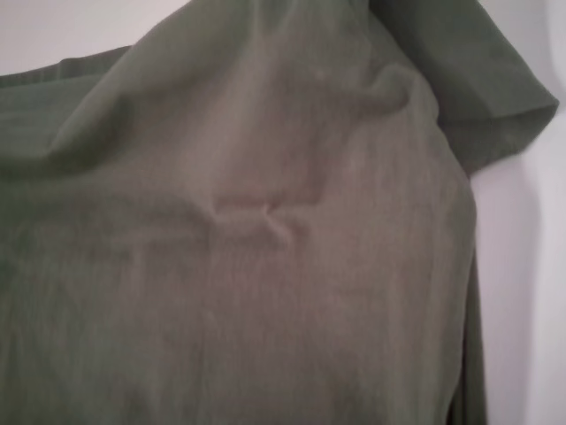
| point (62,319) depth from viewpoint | 27.2 centimetres. |
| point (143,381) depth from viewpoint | 24.0 centimetres. |
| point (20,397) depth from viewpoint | 25.9 centimetres. |
